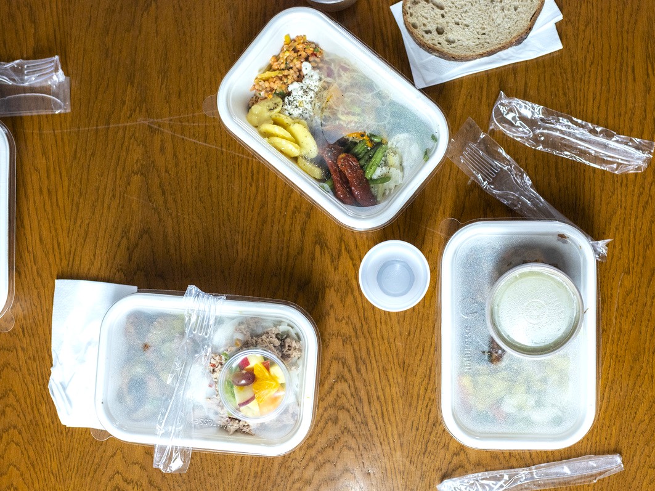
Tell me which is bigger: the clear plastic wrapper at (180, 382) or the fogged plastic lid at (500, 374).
That's the fogged plastic lid.

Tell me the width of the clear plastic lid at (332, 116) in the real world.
I'd estimate 152 millimetres.

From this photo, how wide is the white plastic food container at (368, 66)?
I'd say 170 millimetres.

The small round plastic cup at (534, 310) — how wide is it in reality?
Approximately 87 millimetres.

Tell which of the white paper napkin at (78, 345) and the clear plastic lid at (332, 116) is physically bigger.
That would be the clear plastic lid.

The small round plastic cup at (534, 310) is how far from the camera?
About 602 millimetres.

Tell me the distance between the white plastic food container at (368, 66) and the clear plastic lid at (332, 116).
~59 millimetres

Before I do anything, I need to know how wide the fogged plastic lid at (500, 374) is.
That'd be about 149 millimetres.

